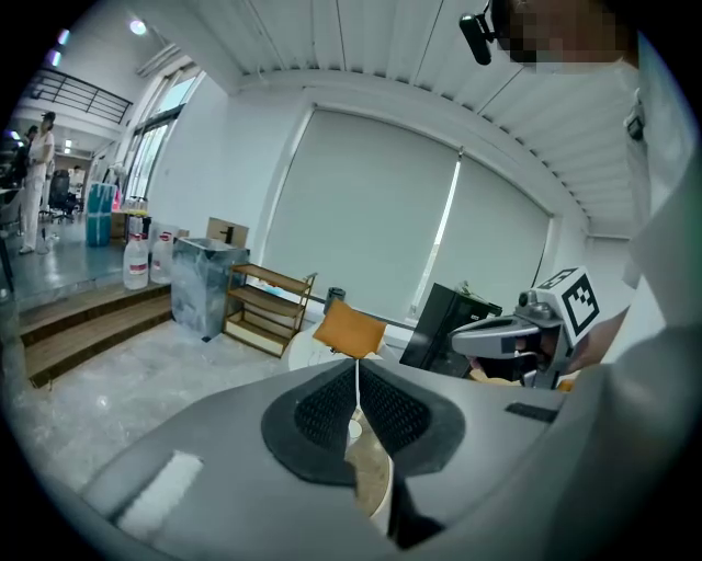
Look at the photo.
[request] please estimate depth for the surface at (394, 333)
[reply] around 1.65 m
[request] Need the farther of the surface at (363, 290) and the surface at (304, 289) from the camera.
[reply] the surface at (363, 290)
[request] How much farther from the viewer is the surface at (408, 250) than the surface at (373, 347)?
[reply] around 0.30 m
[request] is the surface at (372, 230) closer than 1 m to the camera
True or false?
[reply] false
